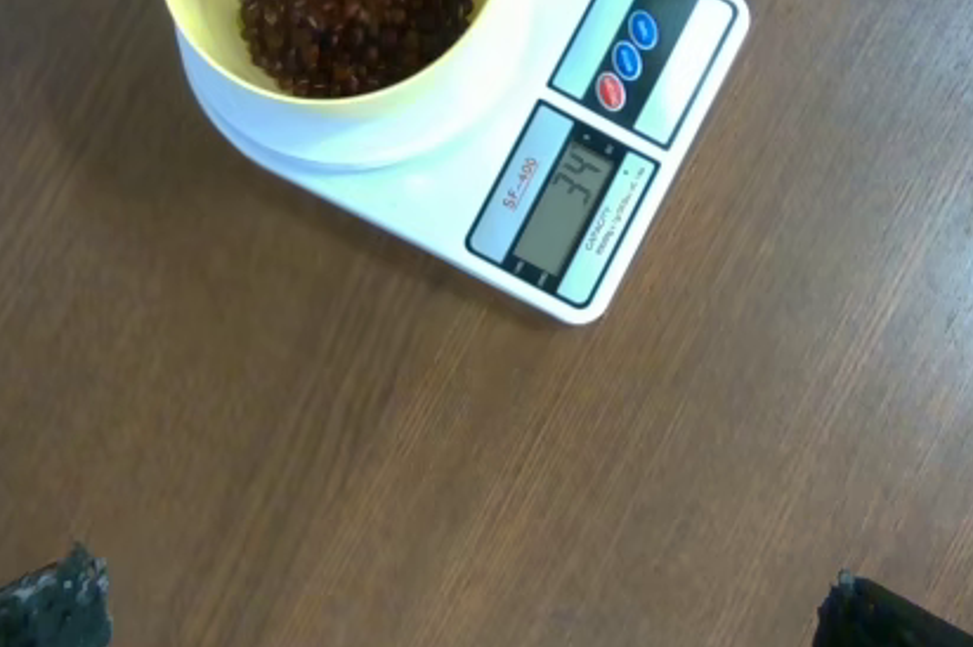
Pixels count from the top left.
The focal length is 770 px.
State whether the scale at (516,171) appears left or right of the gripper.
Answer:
Right
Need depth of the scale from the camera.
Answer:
12.1in
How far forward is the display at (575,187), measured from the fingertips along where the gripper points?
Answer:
9.1in
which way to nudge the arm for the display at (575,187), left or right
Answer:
Right
